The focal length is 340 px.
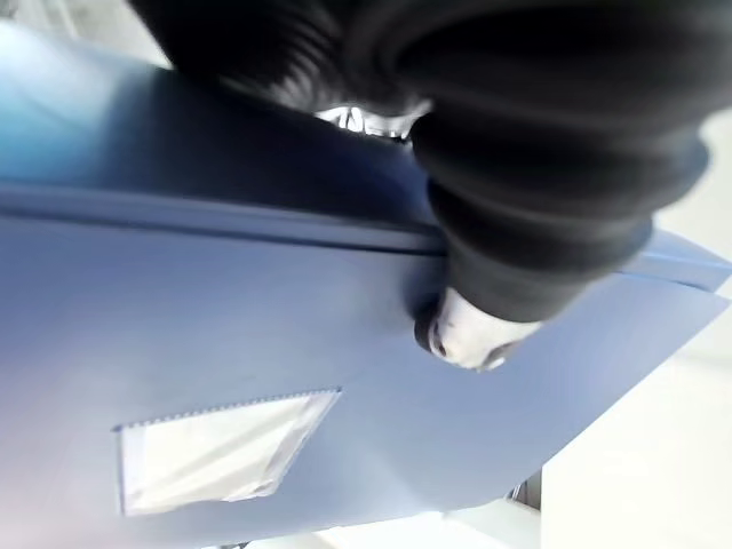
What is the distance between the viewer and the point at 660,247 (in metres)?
0.120

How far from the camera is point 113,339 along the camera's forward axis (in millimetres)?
66

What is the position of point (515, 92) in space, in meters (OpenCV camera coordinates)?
(0.018, -0.024, 0.044)

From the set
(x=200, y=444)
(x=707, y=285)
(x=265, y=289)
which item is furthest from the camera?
(x=707, y=285)

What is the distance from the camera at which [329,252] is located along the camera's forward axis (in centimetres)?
6.8

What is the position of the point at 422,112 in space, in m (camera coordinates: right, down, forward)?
(0.009, -0.034, 0.068)

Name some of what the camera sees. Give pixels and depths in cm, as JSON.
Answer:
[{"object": "pale label", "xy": [219, 447], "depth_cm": 10.1}]

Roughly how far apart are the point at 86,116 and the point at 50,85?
0.013m

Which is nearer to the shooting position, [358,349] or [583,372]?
[358,349]

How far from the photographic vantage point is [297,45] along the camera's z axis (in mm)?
72

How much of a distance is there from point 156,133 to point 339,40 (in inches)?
1.49

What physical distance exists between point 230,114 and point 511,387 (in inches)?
5.12

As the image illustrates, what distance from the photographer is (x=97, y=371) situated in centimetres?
7.0

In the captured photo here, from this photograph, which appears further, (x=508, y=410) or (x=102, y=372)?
(x=508, y=410)

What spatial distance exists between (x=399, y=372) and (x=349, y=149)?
6.4cm

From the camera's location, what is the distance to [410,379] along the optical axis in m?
0.106

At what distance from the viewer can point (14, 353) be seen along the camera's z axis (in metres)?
0.062

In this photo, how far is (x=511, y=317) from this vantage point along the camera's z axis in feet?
0.234
